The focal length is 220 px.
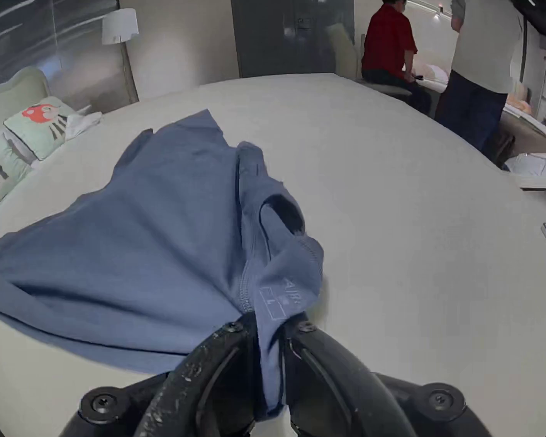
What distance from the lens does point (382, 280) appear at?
14.3cm

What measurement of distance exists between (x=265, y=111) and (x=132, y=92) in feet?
8.71

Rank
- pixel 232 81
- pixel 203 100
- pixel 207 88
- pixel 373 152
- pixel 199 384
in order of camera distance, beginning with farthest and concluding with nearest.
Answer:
pixel 232 81, pixel 207 88, pixel 203 100, pixel 373 152, pixel 199 384

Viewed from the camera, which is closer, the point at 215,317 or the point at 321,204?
the point at 215,317

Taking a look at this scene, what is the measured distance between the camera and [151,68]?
6.495 ft

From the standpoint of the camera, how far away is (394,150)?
0.918 feet

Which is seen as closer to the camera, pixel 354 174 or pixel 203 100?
pixel 354 174

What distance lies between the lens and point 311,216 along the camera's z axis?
7.55 inches

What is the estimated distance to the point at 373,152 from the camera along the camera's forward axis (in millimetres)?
274

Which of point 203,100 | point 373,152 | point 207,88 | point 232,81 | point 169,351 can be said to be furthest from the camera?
point 232,81

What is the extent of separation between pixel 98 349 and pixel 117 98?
8.886 ft

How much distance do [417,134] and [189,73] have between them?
8.884ft

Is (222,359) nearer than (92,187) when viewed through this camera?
Yes

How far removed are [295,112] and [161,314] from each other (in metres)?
0.42

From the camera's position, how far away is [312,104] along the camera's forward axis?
18.26 inches

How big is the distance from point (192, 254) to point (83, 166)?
0.44m

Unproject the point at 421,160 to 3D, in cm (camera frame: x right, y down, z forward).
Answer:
(21.1, -8.5, 26.1)

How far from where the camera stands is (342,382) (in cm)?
5.3

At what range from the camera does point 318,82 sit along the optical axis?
29.54 inches

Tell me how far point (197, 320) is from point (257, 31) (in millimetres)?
2858

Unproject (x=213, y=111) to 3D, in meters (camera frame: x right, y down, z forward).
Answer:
(-0.146, -0.263, 0.488)

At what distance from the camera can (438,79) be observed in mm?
1733

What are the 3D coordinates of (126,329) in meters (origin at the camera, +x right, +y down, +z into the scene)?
(-0.107, 0.079, 0.123)
